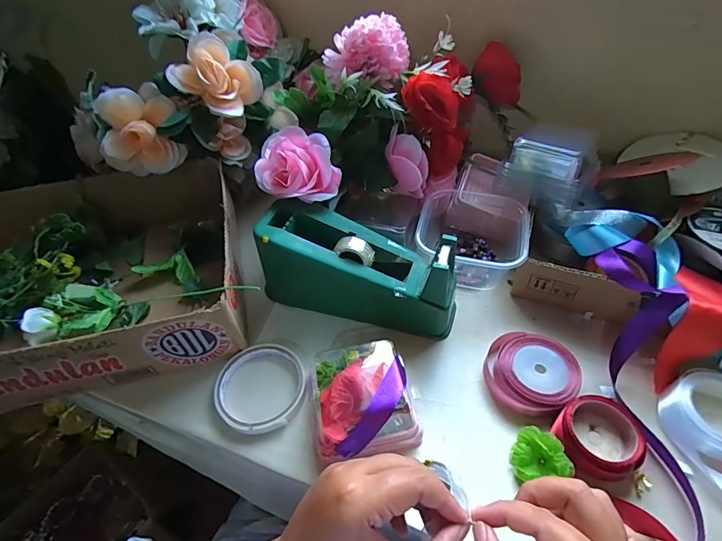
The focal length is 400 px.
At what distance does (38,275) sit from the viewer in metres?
0.427

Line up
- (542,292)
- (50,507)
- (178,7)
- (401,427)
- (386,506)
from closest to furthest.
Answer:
1. (386,506)
2. (401,427)
3. (542,292)
4. (178,7)
5. (50,507)

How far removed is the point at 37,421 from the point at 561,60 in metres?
1.145

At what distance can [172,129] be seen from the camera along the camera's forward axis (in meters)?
0.444

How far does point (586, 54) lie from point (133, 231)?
0.668 metres

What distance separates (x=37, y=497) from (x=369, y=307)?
0.879 meters

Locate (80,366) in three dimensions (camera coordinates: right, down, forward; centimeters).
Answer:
(-25.8, 8.8, 36.4)

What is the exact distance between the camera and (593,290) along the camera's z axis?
0.398 metres

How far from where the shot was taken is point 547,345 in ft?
1.254

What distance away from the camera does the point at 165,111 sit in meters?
0.461

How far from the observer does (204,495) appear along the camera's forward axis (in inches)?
32.54

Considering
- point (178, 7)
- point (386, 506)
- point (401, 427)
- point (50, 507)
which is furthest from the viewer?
point (50, 507)

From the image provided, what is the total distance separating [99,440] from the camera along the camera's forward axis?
2.796ft

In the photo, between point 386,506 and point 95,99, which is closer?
point 386,506

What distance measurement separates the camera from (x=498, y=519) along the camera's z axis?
0.233 metres

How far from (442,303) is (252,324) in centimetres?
21.1

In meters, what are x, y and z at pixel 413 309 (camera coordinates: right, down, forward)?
(0.052, 0.038, 0.386)

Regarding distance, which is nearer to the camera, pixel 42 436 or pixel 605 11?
pixel 605 11

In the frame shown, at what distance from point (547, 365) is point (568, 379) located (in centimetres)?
2.0

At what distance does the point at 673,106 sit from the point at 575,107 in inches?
4.71

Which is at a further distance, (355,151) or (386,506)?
(355,151)

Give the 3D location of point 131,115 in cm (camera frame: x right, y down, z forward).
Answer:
(-25.9, -17.5, 44.7)

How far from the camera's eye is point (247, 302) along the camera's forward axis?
18.25 inches
